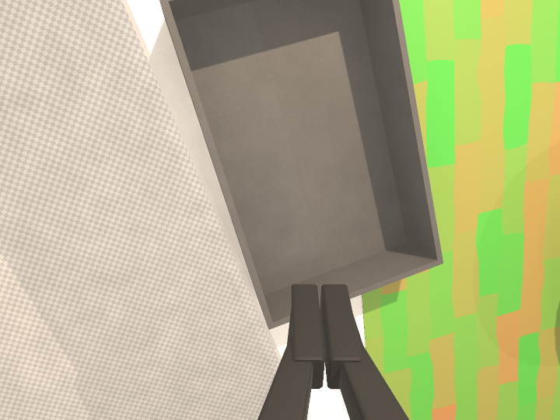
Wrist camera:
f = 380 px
Is the tray near (311, 140) out past 340 mm from the camera? -> No
If I'm looking through this camera, how far away is the point at (72, 393)? -> 975 mm
Less than 2000 mm between the lens and the point at (117, 186)? -> Yes
Let me know the depth of the point at (142, 387). -> 1013 mm
How far from the point at (41, 70) is the tray near (311, 140)? -> 849 mm
i need the depth for the point at (243, 362) -> 1062 mm
